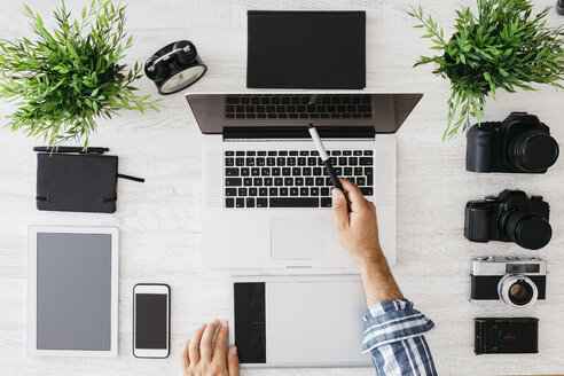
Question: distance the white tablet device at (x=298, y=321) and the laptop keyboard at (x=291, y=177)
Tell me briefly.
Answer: 26.5 centimetres

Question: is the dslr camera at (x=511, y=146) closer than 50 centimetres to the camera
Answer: No

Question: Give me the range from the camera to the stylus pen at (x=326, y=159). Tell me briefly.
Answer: Close to 99.4 centimetres.

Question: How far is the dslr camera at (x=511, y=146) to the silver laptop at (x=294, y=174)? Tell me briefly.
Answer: Just about 38.2 centimetres.

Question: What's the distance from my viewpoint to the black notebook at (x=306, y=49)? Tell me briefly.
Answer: 103.1 centimetres from the camera.

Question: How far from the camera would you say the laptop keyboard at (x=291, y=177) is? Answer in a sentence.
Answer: It's about 104.0 centimetres away.

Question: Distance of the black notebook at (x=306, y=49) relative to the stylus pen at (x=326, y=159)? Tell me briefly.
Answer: Best guess: 20.3 centimetres.

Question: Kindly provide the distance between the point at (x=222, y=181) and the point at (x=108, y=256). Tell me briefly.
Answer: 25.7 centimetres

